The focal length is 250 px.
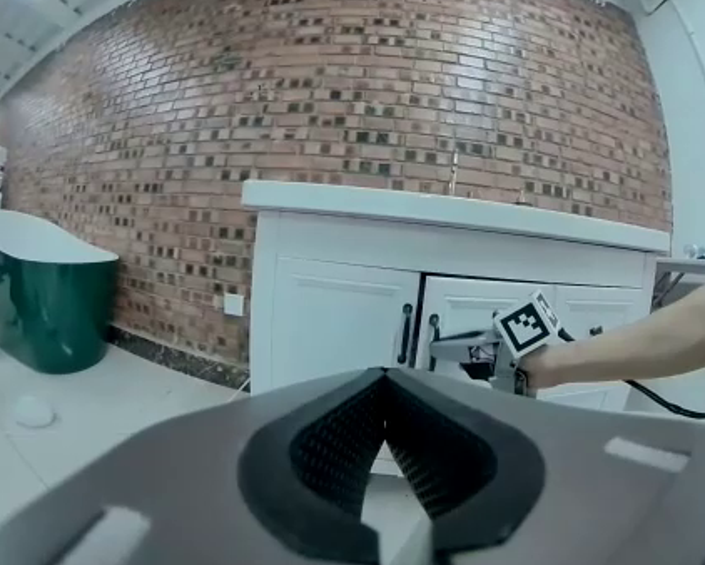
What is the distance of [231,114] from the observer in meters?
0.949

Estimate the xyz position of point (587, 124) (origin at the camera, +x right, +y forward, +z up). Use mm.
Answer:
(1081, 731, 713)

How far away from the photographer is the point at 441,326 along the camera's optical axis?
1.554 feet

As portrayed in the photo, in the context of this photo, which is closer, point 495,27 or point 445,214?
point 445,214

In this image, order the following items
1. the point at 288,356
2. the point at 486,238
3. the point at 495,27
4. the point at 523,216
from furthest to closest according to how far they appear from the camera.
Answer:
1. the point at 495,27
2. the point at 288,356
3. the point at 486,238
4. the point at 523,216

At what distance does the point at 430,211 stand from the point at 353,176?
0.591m

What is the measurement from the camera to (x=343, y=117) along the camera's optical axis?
2.912ft

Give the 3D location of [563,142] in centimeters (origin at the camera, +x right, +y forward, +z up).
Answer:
(91.7, 76.8, 59.4)

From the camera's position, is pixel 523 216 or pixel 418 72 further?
pixel 418 72

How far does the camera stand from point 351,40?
32.64 inches

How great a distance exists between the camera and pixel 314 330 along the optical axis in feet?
1.703

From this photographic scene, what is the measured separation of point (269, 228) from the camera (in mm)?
502

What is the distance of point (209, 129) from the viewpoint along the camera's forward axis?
0.972 m

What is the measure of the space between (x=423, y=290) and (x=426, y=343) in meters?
0.106

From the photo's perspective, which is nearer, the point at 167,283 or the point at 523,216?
the point at 523,216

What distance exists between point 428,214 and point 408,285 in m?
0.141

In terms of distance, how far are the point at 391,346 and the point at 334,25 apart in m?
1.357

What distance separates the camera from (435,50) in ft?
2.585

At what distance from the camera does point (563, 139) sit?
76.6cm

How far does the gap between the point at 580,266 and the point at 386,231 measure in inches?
17.03

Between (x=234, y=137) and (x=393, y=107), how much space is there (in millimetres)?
697

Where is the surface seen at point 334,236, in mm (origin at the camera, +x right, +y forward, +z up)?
(-35, 486, 89)

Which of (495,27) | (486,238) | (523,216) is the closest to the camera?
(523,216)
